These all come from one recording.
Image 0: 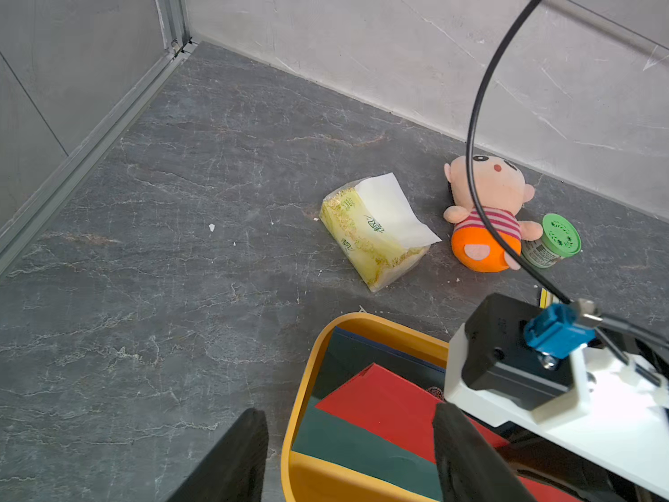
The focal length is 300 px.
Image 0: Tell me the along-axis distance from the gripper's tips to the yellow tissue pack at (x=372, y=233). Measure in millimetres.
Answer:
273
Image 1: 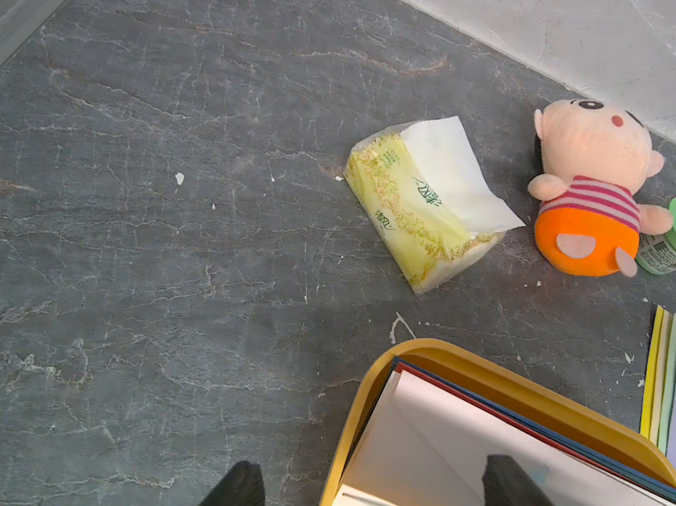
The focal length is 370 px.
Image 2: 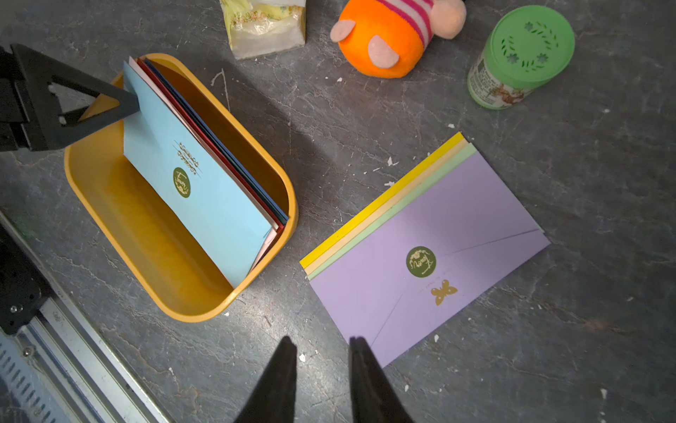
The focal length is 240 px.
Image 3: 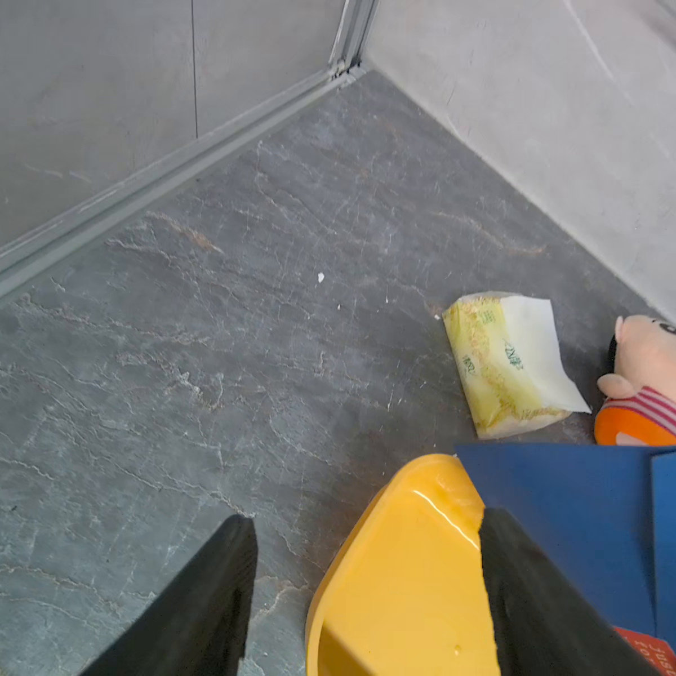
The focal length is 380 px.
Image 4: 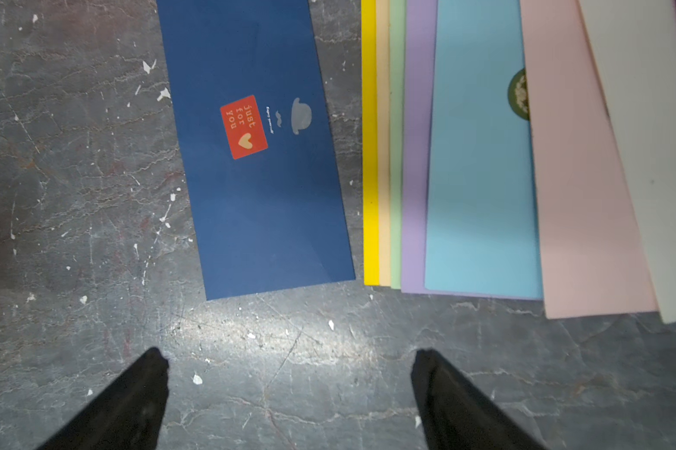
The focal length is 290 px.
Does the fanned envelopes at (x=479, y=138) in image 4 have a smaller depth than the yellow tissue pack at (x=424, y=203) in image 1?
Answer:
Yep.
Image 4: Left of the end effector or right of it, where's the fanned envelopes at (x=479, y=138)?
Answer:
right
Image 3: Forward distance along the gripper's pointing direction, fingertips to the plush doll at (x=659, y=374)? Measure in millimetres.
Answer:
261
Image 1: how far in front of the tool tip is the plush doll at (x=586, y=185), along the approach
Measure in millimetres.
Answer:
276
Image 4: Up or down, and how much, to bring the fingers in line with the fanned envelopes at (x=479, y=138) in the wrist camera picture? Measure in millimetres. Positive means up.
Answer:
37
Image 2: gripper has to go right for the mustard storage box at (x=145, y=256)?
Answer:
Nope.
